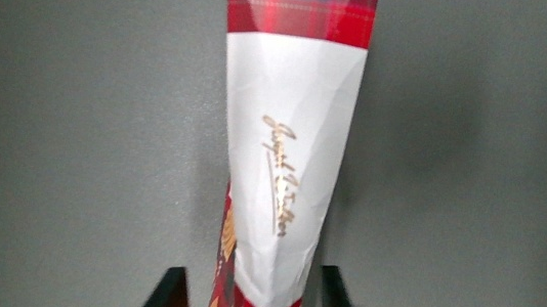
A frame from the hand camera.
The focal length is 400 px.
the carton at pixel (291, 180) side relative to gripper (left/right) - Right
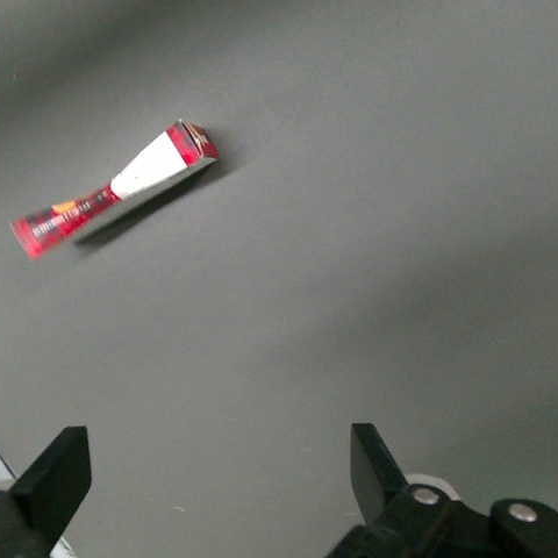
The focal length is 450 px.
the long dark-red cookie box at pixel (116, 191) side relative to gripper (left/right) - Left
